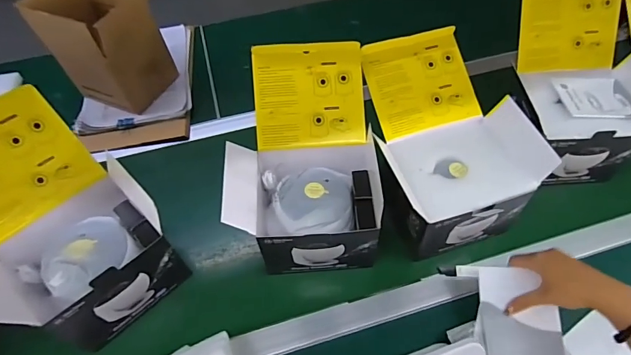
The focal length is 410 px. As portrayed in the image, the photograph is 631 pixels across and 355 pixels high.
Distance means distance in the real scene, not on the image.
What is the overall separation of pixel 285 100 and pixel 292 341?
365 mm

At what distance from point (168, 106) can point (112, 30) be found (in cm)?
17.8

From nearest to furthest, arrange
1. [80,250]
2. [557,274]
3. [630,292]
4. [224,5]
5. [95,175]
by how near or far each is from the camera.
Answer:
1. [630,292]
2. [557,274]
3. [80,250]
4. [95,175]
5. [224,5]

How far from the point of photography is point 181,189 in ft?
2.68

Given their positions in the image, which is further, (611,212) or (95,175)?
(611,212)

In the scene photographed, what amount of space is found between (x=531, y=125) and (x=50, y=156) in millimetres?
687

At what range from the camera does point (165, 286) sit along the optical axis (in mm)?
621

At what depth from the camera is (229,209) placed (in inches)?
21.31

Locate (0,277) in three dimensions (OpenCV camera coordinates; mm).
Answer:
(-387, 124, 520)

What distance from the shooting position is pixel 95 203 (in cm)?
60.8

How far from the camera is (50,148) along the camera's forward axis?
23.20 inches

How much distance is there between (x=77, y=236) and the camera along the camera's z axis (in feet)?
1.92

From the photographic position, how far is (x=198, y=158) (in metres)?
0.83

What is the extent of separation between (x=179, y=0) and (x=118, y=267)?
2323 millimetres

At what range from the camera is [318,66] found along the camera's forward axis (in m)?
0.63

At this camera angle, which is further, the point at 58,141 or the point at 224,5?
the point at 224,5

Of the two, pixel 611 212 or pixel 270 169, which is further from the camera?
pixel 611 212

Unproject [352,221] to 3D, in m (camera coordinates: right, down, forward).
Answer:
(0.057, 0.066, 0.603)

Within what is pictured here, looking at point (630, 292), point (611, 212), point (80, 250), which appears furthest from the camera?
point (611, 212)

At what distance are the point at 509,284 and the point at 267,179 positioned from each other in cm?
38.3

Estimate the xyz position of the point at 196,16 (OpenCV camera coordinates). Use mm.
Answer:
(-726, -990, 2576)

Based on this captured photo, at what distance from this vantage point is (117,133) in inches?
32.06

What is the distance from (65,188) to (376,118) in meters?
0.47
